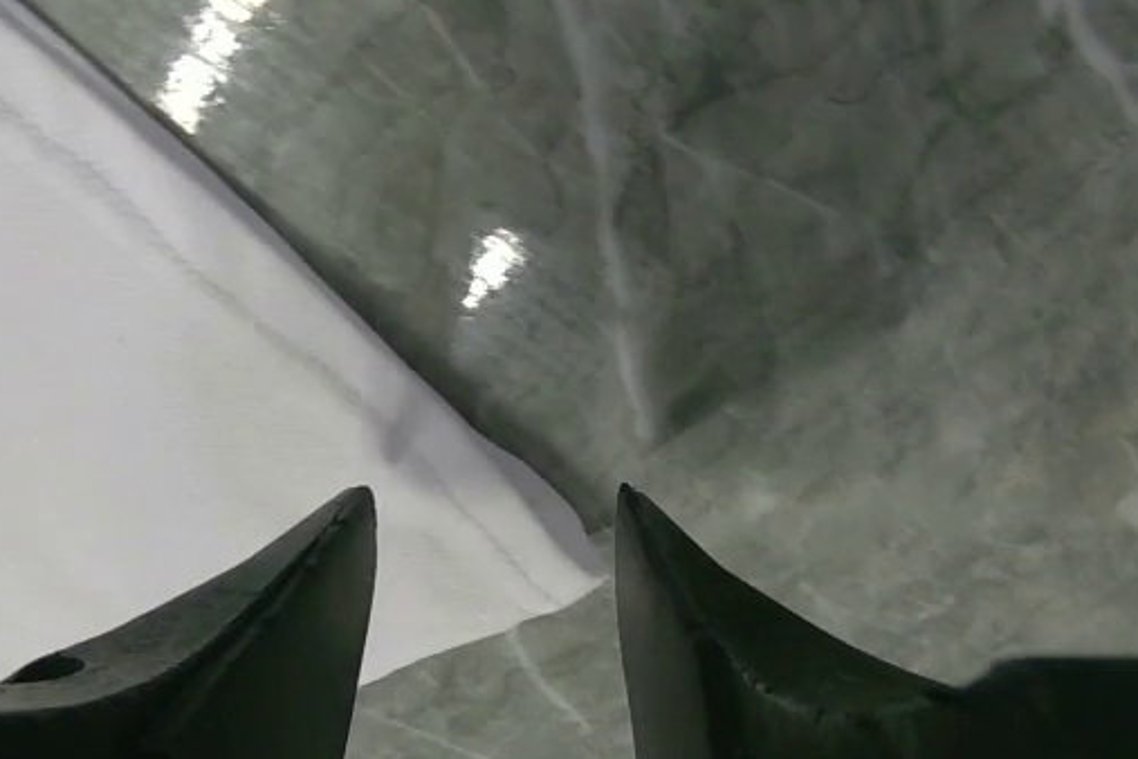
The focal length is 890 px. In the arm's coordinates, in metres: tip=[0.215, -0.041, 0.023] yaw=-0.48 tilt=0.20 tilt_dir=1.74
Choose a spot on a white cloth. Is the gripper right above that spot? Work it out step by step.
White cloth: at (68, 394)
Going straight down, the gripper lands at: (504, 447)
Gap right in the image ≈ -0.081 m
Gap up in the image ≈ 0.006 m
Image right, in the arm's axes = (cos(yaw), sin(yaw)) = (cos(-0.48), sin(-0.48)) = (0.887, -0.462)
Image up, in the arm's axes = (-sin(yaw), cos(yaw)) = (0.462, 0.887)
Move = gap right · image right + gap up · image up = -0.081 · (0.887, -0.462) + 0.006 · (0.462, 0.887) = (-0.069, 0.043) m
New position = tip + move = (0.215, -0.041) + (-0.069, 0.043) = (0.146, 0.002) m
Distance to move = √((-0.069)² + 0.043²) = 0.081 m
Lined up (within 0.02 m)? 0.081 ≥ 0.02, so no
